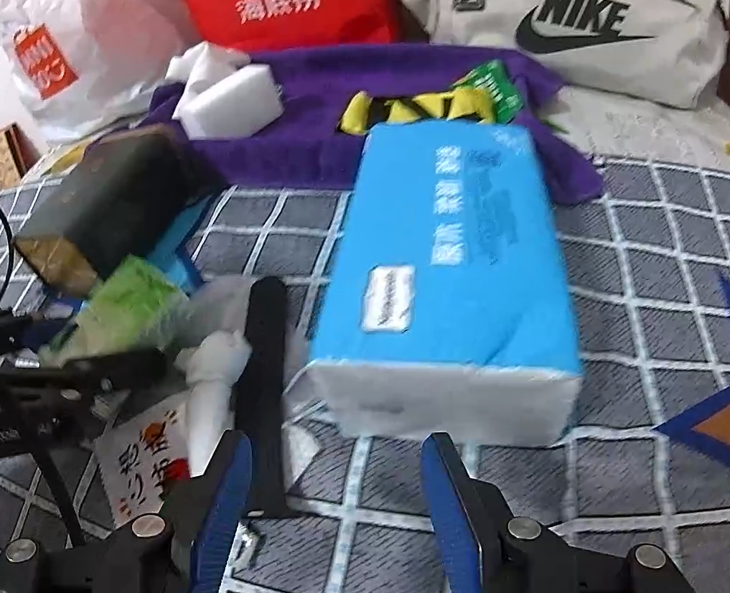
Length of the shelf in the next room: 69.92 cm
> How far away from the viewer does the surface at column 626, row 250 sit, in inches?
The surface at column 626, row 250 has a depth from the camera of 8.6 inches.
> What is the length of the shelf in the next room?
69.92 cm
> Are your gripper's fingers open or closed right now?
They are open, with a wide gap between them.
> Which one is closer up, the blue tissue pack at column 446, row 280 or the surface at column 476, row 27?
Looking at the blue tissue pack at column 446, row 280 and the surface at column 476, row 27, what sits nearer the lens is the blue tissue pack at column 446, row 280.
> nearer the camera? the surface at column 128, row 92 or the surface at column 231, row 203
Of the surface at column 128, row 92 and the surface at column 231, row 203, the camera is closer to the surface at column 231, row 203.
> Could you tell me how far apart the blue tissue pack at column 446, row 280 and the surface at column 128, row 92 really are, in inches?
A straight line from the blue tissue pack at column 446, row 280 to the surface at column 128, row 92 would be 19.2 inches long.
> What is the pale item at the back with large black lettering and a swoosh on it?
It is a Nike bag.
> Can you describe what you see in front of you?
My two gripper fingers are in front of a cluttered surface covered in a grey checked cloth, with a blue and white pack, a purple cloth, assorted small items and several bags at the back.
